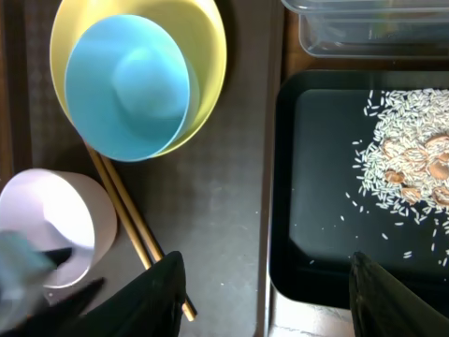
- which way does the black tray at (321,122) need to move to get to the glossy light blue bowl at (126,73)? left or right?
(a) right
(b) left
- (b) left
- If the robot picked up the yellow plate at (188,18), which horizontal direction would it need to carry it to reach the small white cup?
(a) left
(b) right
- (a) left
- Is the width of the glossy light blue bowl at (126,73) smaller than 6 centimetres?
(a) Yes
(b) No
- (b) No
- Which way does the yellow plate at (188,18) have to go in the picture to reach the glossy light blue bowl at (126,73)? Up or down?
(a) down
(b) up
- (a) down
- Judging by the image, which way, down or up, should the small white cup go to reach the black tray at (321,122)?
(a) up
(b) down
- (a) up
